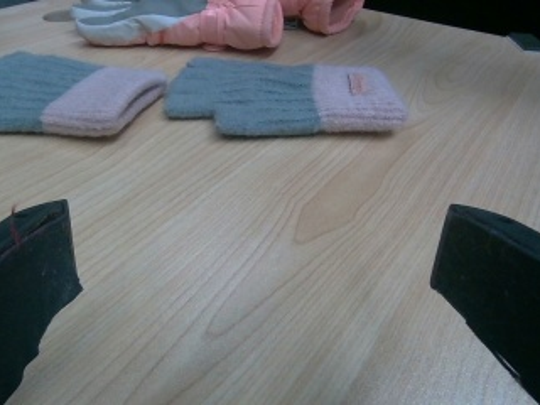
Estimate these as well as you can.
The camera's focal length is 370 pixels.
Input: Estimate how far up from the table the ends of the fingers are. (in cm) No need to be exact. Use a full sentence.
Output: The tool tip's height over the table is 4 cm.
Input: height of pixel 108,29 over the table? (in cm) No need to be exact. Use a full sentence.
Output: Relative to the table, the height of pixel 108,29 is 2 cm.
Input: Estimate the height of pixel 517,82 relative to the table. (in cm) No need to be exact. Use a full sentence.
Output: Pixel 517,82 is 0 cm above the table.
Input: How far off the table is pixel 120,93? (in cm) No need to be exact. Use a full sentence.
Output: Pixel 120,93 is 2 cm above the table.
